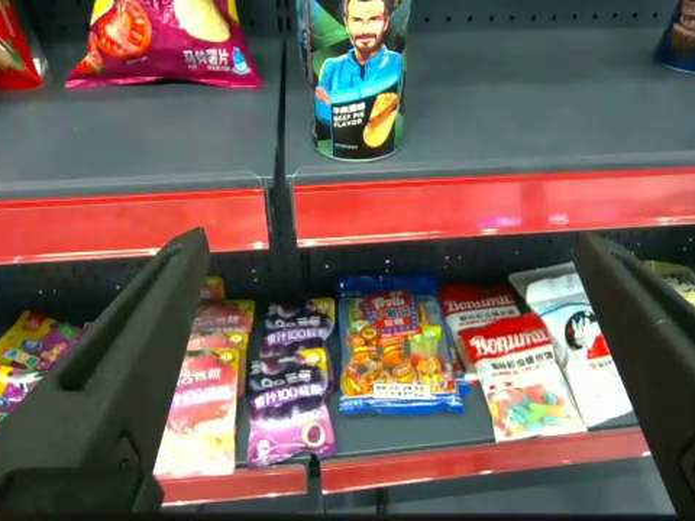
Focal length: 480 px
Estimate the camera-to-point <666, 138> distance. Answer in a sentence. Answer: The z-distance from the camera to point <666, 138> is 13.7 in.
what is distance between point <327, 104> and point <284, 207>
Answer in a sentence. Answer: Point <284, 207> lies at a distance from point <327, 104> of about 2.9 in.
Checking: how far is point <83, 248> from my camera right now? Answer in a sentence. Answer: The depth of point <83, 248> is 12.3 in.
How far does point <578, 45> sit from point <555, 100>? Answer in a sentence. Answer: The distance of point <555, 100> from point <578, 45> is about 6.2 in.
